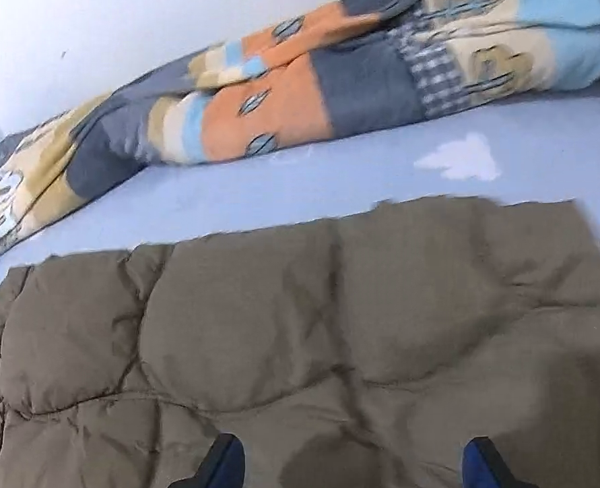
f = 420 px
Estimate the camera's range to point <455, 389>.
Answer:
Approx. 13.9 centimetres
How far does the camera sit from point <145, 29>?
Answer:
Approx. 89.6 centimetres
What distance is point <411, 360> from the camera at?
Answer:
Approx. 15.0 centimetres
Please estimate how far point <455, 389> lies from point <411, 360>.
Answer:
Approx. 2.1 centimetres
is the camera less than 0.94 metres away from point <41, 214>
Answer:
Yes
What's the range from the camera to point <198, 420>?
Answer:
Approx. 15.1 centimetres
